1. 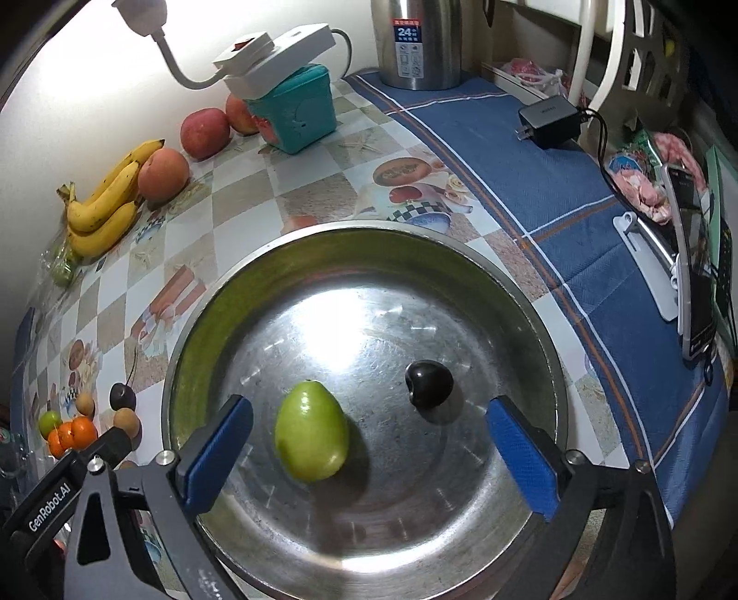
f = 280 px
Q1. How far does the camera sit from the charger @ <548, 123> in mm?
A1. approximately 199 millimetres

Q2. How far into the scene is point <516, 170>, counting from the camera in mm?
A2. approximately 219 millimetres

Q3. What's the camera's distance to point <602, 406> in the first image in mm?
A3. approximately 134 millimetres

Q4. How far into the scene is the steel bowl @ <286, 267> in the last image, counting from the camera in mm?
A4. approximately 181 millimetres

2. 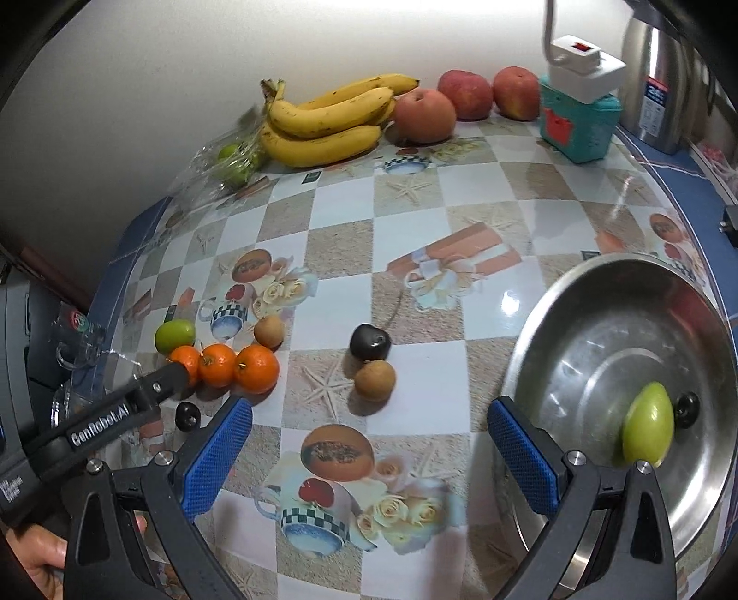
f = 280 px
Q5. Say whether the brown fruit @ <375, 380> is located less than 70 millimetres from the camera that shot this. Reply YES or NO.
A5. NO

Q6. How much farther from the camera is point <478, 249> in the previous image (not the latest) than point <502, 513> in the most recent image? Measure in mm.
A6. 83 millimetres

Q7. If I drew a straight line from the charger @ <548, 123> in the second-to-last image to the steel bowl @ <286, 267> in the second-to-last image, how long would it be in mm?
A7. approximately 300 millimetres

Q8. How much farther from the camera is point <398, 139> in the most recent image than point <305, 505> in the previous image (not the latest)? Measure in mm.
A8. 162 millimetres

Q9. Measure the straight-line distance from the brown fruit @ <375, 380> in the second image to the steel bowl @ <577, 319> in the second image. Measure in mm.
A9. approximately 143 millimetres

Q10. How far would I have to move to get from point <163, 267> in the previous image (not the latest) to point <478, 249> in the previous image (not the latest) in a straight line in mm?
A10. approximately 289 millimetres

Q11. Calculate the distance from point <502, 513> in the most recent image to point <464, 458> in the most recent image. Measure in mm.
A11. approximately 48 millimetres

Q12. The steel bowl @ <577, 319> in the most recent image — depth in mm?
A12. approximately 153 millimetres

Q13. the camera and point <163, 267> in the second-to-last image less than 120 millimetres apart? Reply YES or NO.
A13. NO

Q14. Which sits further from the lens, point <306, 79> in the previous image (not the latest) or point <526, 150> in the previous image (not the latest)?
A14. point <526, 150> in the previous image (not the latest)

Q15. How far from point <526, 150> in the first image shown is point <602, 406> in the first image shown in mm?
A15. approximately 259 millimetres

